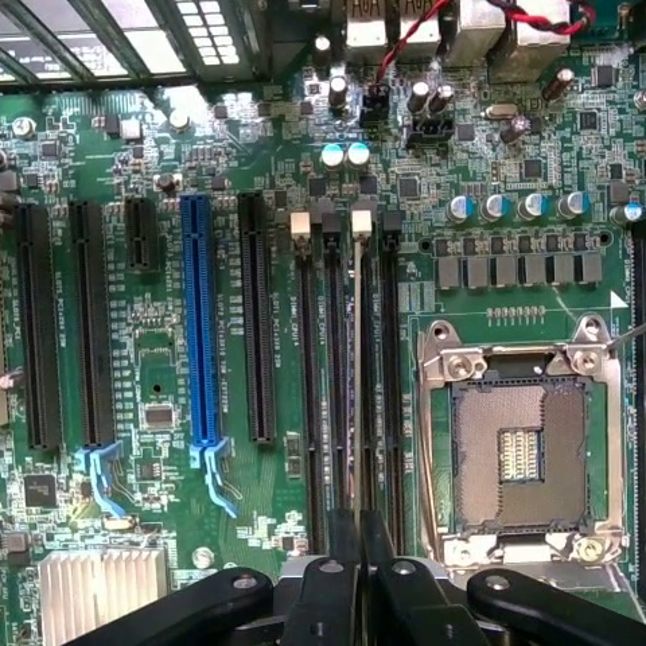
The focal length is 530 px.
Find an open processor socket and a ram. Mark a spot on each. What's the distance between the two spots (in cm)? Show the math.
Open processor socket: at (518, 451), depth ~ 19.8 cm
Ram: at (357, 377), depth ~ 19.6 cm
Gap in the image plane ~ 6.7 cm
Depth gap = 19.8 - 19.6 = 0.2 cm
Total distance = sqrt(gap in the image plane**2 + depth gap**2) = sqrt(6.7**2 + 0.2**2) = 6.7 cm
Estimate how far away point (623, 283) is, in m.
0.195
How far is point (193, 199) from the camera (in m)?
0.188
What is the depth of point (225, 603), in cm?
8.5
